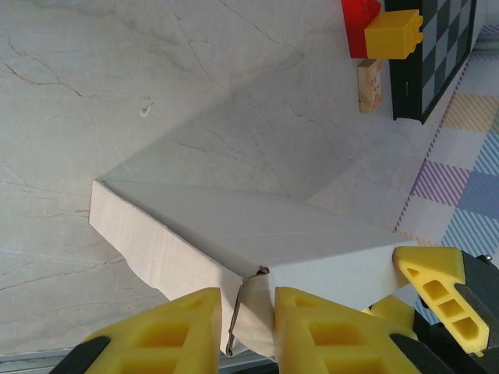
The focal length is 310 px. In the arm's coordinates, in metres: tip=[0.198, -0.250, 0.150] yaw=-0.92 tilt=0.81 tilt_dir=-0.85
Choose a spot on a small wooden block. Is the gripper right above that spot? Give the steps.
Small wooden block: at (369, 84)
Going straight down, the gripper lands at: (236, 295)
Gap right in the picture ≈ 0.314 m
Gap up in the picture ≈ 0.039 m
Picture right, in the arm's axes = (cos(yaw), sin(yaw)) = (cos(-0.92), sin(-0.92)) = (0.606, -0.796)
Picture up, in the arm's axes = (-sin(yaw), cos(yaw)) = (0.796, 0.606)
Move = gap right × picture right + gap up × picture up = 0.314 × (0.606, -0.796) + 0.039 × (0.796, 0.606) = (0.221, -0.226) m
Target = tip + move = (0.198, -0.250) + (0.221, -0.226) = (0.419, -0.476) m
Distance to move = √(0.221² + (-0.226)²) = 0.316 m
Lined up (within 0.02 m)? 0.316 ≥ 0.02, so no
